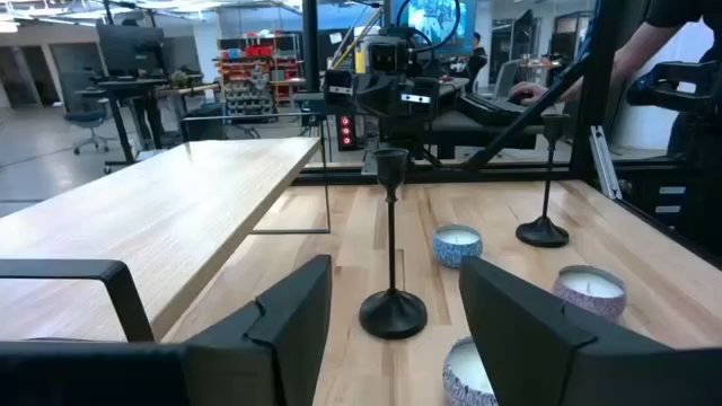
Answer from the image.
As seen in the photo, which lies farther from the camera: the surface at x=537, y=381 or the surface at x=371, y=378?
Answer: the surface at x=371, y=378
From this vantage point, how far off is the surface at x=656, y=208?
Answer: approx. 0.834m
Measured from the camera, is the surface at x=560, y=327 farther than the surface at x=412, y=326?
Answer: no
